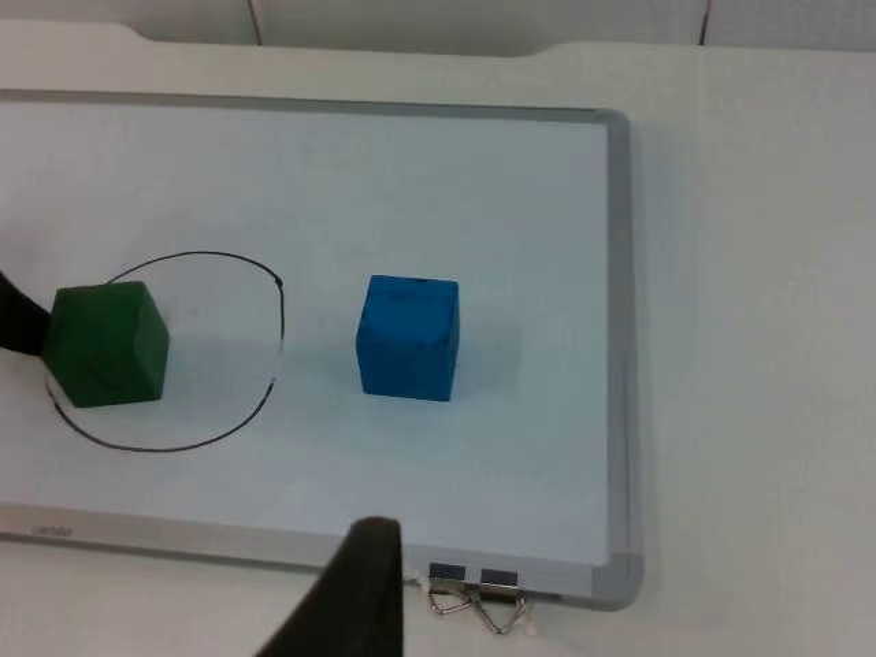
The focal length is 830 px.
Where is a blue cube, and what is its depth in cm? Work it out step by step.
Position in the image: (408, 325)
Endpoints: (402, 396), (413, 280)
Size in the image = sqrt((413 - 402)^2 + (396 - 280)^2) = 117 px
Actual size ≈ 6.6 cm
Distance = focal length * actual size / size in the image = 830 * 6.6 / 117 = 46.8 cm
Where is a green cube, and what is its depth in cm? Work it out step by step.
Position in the image: (104, 352)
Endpoints: (43, 351), (169, 339)
Size in the image = sqrt((169 - 43)^2 + (351 - 339)^2) = 127 px
Actual size ≈ 7.2 cm
Distance = focal length * actual size / size in the image = 830 * 7.2 / 127 = 47.1 cm
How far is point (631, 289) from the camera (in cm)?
52.4
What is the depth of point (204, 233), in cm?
57.4
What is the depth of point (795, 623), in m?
0.386
